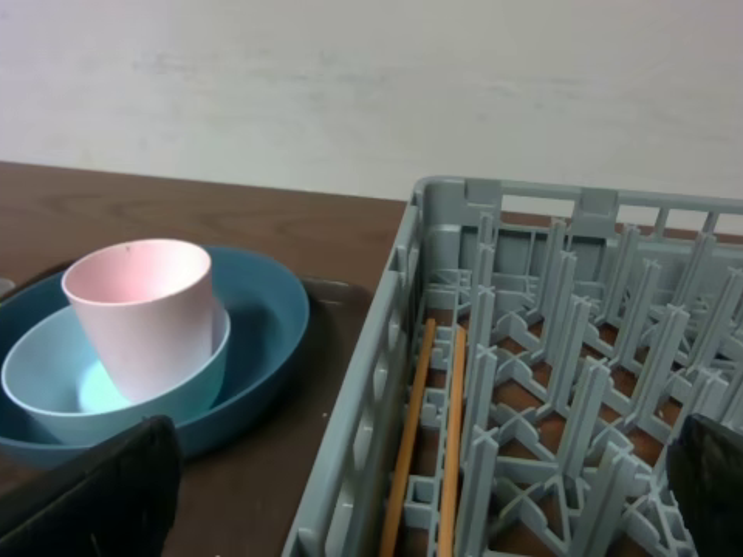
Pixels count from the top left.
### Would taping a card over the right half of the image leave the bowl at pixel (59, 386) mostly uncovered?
Yes

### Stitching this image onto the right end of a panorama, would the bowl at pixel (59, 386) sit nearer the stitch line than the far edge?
Yes

